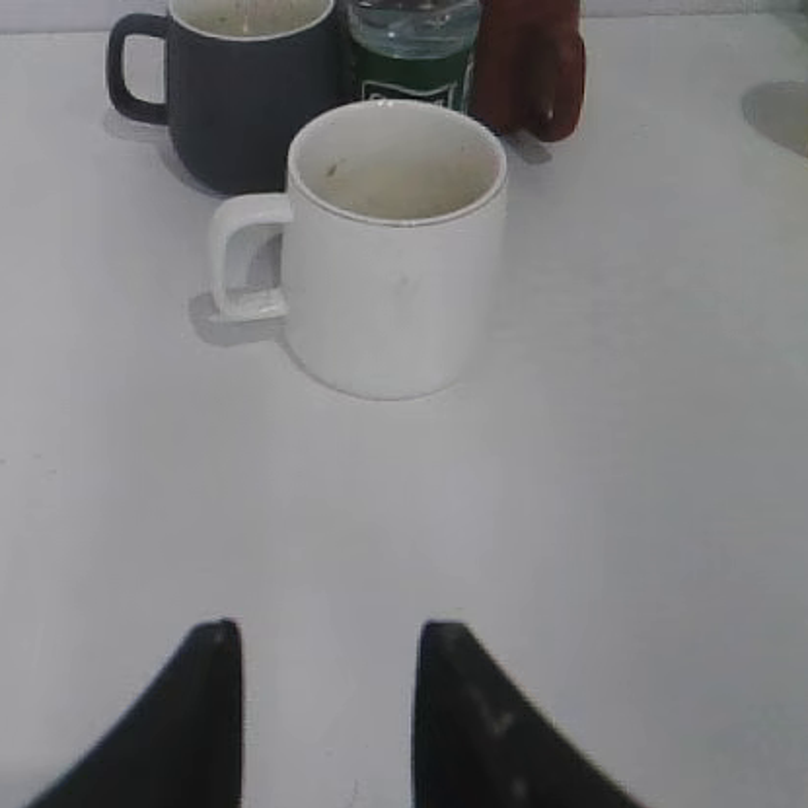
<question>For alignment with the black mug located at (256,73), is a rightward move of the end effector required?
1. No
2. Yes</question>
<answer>1.</answer>
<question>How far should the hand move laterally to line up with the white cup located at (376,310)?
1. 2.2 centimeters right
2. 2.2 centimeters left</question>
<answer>1.</answer>
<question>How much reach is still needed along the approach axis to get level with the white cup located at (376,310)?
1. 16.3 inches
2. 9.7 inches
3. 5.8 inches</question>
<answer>2.</answer>
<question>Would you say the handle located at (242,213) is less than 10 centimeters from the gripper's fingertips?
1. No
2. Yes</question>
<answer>1.</answer>
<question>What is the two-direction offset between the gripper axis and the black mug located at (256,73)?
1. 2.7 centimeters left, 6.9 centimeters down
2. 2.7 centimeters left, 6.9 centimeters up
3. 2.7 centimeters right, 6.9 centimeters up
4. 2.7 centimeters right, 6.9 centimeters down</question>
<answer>2.</answer>
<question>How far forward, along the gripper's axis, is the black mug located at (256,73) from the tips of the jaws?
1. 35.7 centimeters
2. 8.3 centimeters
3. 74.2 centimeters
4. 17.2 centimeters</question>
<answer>1.</answer>
